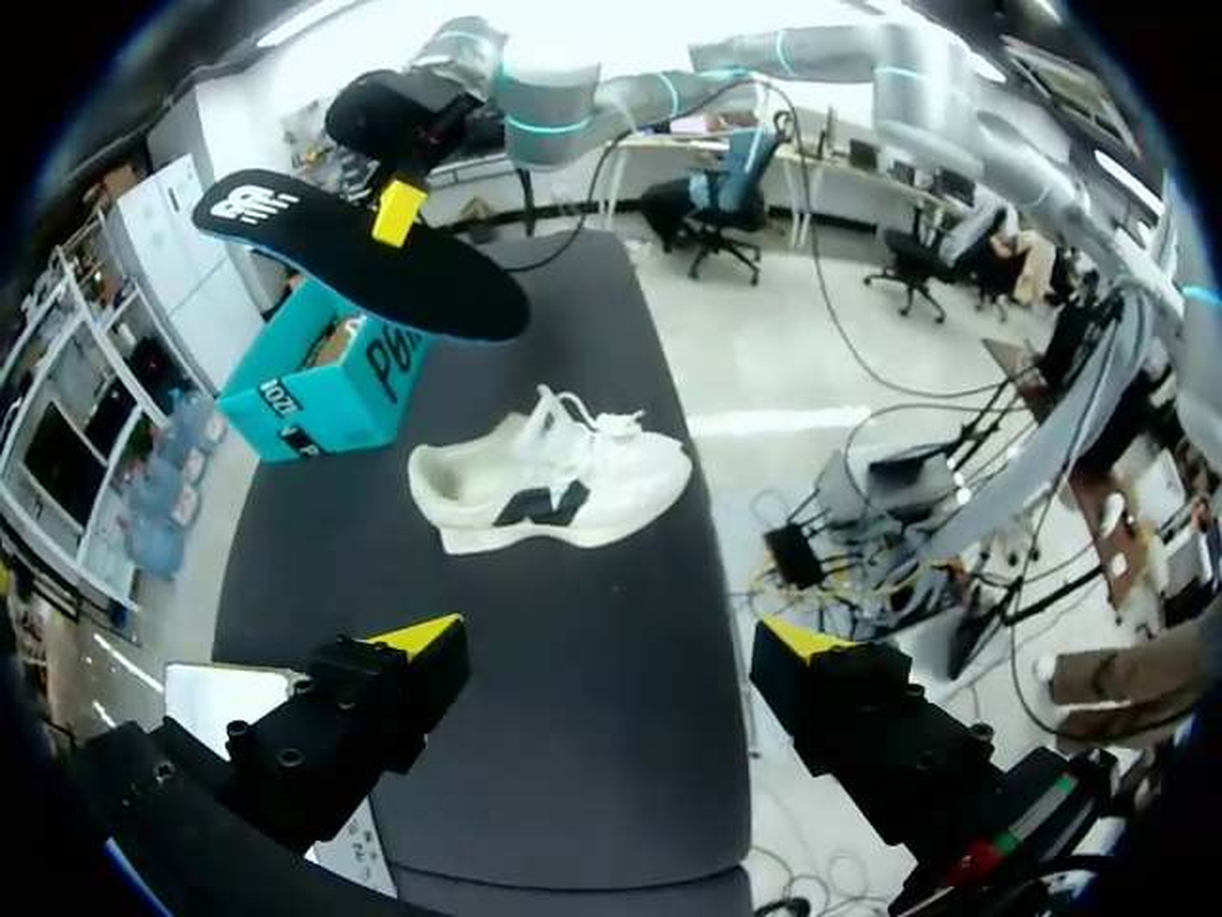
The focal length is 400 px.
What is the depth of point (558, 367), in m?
0.585
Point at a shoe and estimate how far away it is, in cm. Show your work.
Location: (579, 478)
Endpoints: (439, 533), (644, 431)
Size in pixels = sqrt((644 - 439)**2 + (533 - 431)**2) = 229 px
Actual size ~ 23.8 cm
Distance from the camera = focal length * actual size / size in pixels = 400 * 23.8 / 229 = 41.6 cm
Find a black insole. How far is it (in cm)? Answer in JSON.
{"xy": [434, 285], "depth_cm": 21.0}
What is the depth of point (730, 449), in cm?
142.1
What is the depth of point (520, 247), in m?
0.862
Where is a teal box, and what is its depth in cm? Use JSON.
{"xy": [294, 411], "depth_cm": 42.0}
